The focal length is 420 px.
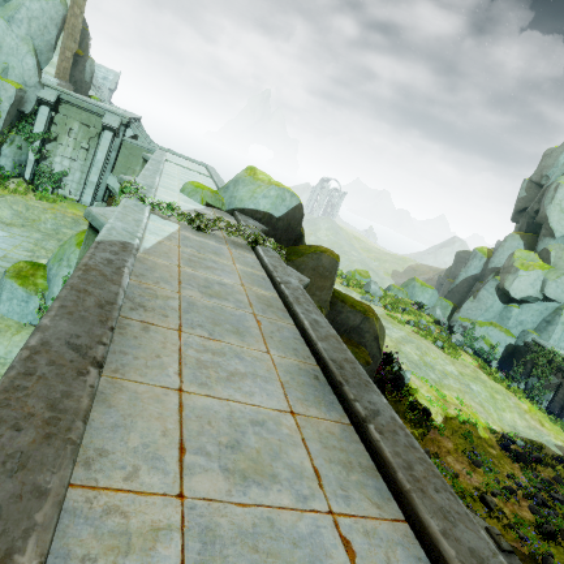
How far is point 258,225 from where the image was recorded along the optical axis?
14423mm

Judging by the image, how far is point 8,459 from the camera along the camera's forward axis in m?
2.70

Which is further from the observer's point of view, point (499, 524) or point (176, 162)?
point (176, 162)

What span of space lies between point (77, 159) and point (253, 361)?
24.5m

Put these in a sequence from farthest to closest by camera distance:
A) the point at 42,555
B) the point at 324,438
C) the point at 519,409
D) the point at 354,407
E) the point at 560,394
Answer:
the point at 560,394 > the point at 519,409 > the point at 354,407 > the point at 324,438 > the point at 42,555

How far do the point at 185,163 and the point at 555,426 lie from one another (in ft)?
95.6

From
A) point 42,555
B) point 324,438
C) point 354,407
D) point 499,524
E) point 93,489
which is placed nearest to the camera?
point 42,555

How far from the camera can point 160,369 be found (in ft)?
15.2

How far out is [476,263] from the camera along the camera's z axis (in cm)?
4118

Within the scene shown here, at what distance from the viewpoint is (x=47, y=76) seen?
913 inches

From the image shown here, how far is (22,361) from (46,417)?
0.69 metres

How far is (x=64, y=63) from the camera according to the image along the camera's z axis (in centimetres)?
2461

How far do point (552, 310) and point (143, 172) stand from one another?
33.0m

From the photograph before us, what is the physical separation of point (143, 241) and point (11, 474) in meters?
6.28

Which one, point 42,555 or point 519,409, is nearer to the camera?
point 42,555

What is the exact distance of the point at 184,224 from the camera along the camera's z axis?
11.2 m

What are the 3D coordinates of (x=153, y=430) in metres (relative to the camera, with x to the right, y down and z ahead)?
(-1.11, 1.26, 3.75)

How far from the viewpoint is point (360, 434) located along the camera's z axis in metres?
4.83

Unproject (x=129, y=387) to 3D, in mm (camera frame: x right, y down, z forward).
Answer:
(-1457, 988, 4148)

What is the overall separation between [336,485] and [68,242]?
12.0 meters

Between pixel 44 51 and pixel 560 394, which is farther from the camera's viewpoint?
pixel 560 394

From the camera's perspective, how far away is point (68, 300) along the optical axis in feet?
15.5

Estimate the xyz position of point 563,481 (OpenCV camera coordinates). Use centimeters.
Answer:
(1324, 924, 2009)
